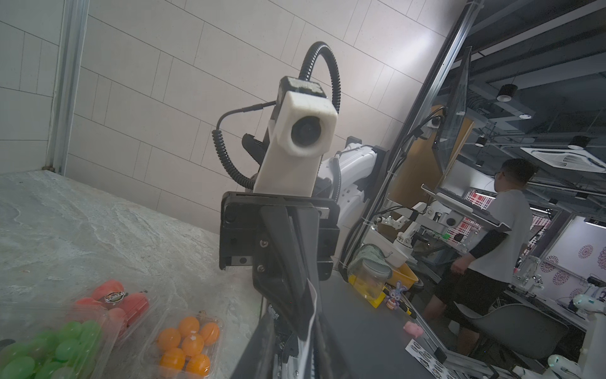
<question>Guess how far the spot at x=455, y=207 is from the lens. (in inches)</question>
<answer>About 22 in.</answer>
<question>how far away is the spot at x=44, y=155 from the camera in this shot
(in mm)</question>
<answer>About 613 mm.</answer>
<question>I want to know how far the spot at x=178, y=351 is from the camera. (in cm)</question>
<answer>About 30 cm.</answer>
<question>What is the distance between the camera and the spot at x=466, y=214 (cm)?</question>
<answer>About 56 cm.</answer>
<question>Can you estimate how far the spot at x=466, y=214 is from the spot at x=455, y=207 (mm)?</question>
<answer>About 42 mm.</answer>
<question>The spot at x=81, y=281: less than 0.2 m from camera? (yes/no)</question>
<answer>No.</answer>
